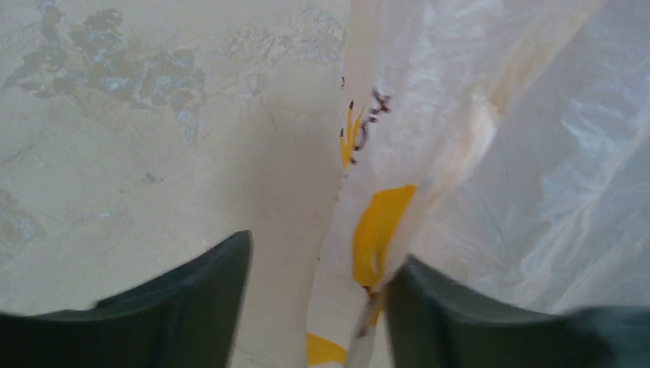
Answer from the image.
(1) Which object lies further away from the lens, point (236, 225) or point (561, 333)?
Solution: point (236, 225)
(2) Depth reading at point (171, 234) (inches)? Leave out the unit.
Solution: 12.8
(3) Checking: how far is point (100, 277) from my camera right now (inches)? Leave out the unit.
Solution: 11.6
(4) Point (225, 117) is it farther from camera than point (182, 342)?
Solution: yes
